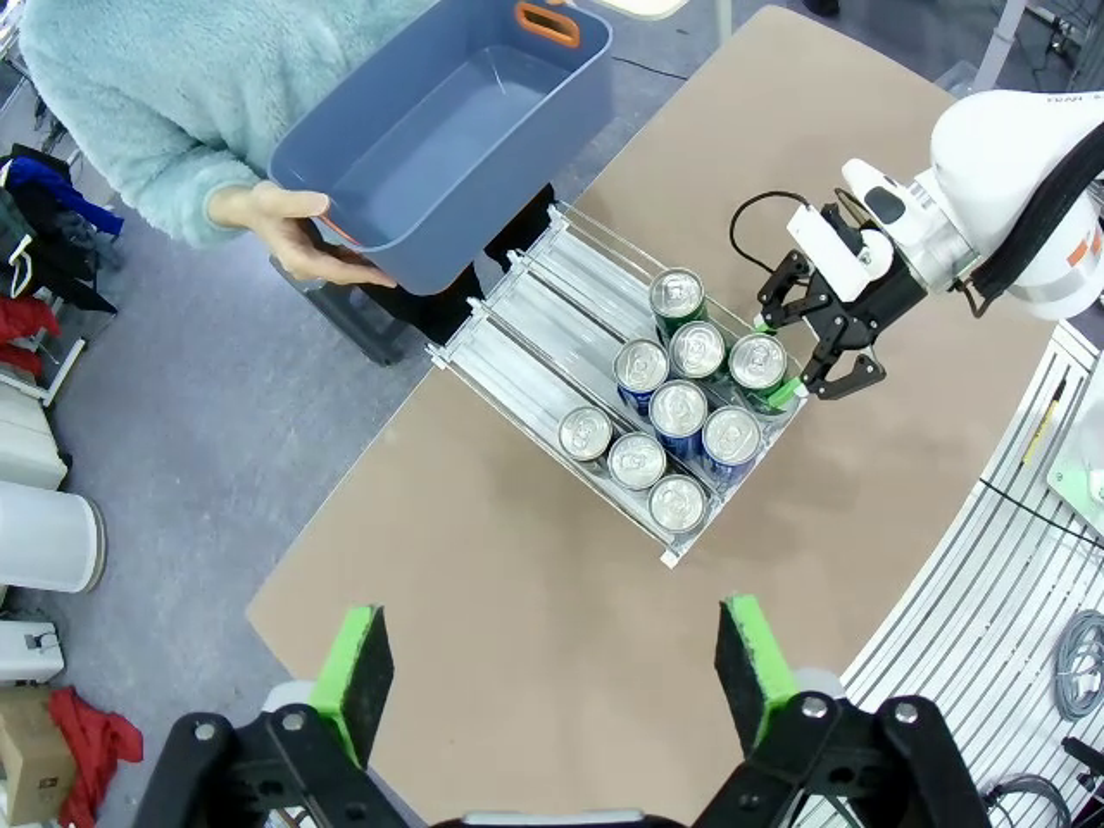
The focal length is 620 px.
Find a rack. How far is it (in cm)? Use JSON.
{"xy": [535, 349], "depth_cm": 72.9}
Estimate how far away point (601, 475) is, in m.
0.675
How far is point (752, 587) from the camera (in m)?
0.618
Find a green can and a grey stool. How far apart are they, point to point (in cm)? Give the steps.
Green can: at (677, 294), depth ~ 55.2 cm
Grey stool: at (376, 352), depth ~ 172.5 cm
Difference across the image ~ 62.5 cm
Depth difference = 172.5 - 55.2 = 117.3 cm
Straight-line distance = sqrt(difference across the image**2 + depth difference**2) = sqrt(62.5**2 + 117.3**2) = 132.9 cm
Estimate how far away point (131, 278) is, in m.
2.219
